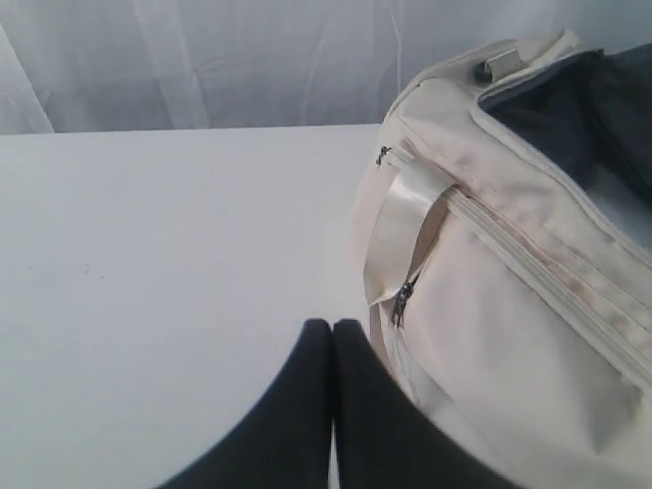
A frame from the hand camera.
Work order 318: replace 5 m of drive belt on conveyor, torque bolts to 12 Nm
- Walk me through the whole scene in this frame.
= A pale fabric item with zips, a strap and a dark patch, probably a bag, lies on a plain white surface at the right. Behind the surface hangs a light grey, slightly creased sheet. The dark tips of the gripper poke in from the bottom edge.
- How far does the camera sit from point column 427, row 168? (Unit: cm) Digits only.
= 36.7
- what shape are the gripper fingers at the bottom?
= They form a pointed wedge that narrows toward the top.
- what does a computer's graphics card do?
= It renders images and video and sends them to the display.
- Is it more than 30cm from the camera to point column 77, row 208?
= Yes
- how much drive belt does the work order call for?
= It calls for 5 m of drive belt.
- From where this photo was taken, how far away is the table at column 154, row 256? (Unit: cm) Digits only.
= 55.9
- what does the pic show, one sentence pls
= A wrist-camera view of a cream zipped fabric item, likely a bag, on a white tabletop with dark gripper fingers in the foreground.
